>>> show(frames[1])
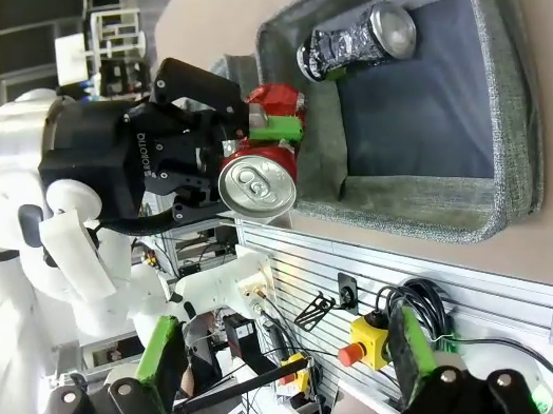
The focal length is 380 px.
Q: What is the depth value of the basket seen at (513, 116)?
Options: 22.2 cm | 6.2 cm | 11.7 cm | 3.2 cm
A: 22.2 cm
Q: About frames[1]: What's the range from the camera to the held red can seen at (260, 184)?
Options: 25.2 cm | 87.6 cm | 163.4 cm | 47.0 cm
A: 25.2 cm
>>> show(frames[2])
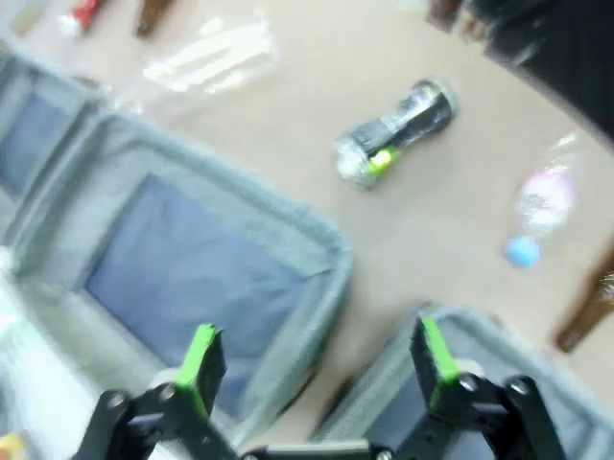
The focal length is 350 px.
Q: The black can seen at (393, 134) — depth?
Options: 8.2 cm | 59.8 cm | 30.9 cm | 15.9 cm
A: 30.9 cm
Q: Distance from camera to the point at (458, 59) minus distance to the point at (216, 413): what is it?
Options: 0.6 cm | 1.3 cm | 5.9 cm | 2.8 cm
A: 5.9 cm
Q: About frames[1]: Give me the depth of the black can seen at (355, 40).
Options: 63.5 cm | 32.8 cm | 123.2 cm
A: 32.8 cm
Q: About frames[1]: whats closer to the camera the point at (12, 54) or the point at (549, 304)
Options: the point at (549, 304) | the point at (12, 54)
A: the point at (549, 304)
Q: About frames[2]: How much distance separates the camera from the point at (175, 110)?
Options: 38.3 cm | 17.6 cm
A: 38.3 cm
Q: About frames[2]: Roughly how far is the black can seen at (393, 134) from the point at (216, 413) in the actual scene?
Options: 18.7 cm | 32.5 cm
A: 32.5 cm
